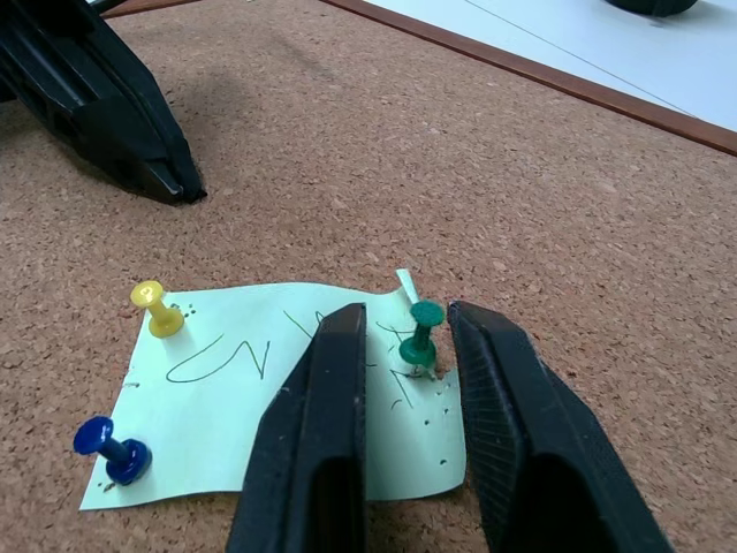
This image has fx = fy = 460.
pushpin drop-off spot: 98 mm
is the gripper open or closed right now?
the gripper is open, with a gap between its two fingers.
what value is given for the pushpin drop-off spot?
the pushpin drop-off spot is given as 98 mm.
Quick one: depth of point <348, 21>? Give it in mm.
About 264 mm
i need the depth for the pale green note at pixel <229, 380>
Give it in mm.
About 99 mm
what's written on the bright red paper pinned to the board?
the paper is actually pale green, not red, and it has some thin scribbled pen lines on it.
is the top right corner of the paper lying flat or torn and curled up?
torn and curled up
